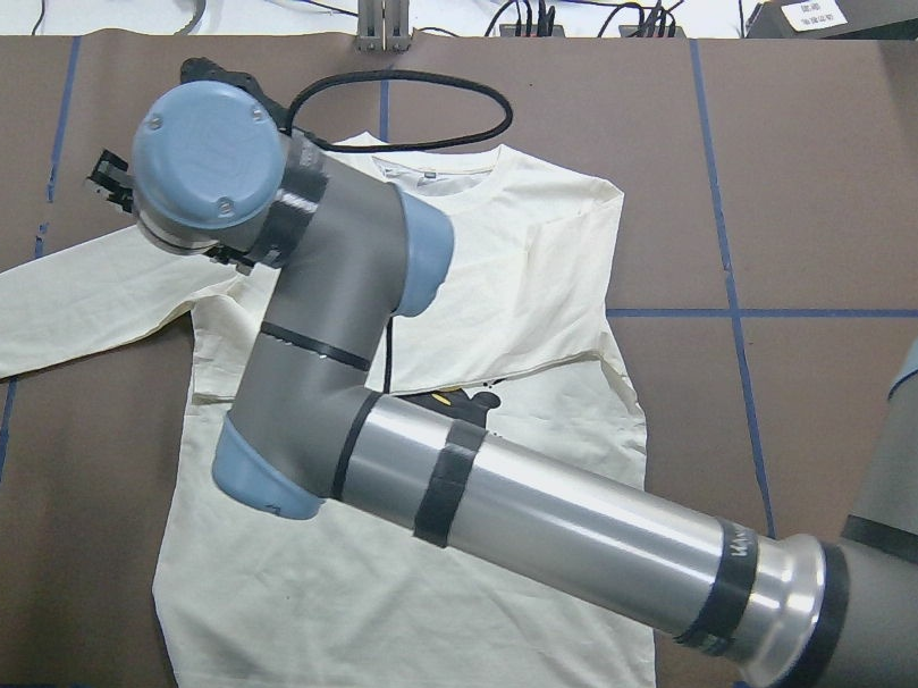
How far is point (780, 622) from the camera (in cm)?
42.7
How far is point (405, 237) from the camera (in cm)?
47.9
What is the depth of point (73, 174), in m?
0.960
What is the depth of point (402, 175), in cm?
96.1
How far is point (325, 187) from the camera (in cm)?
46.0
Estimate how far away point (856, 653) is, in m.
0.414
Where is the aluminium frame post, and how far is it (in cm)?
(382, 25), 99.0 cm
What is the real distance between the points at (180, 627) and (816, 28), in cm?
111.6
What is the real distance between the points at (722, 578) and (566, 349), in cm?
47.1
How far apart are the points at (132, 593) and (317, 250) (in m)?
0.472
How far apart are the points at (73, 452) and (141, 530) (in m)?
0.115
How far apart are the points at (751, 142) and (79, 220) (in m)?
0.823
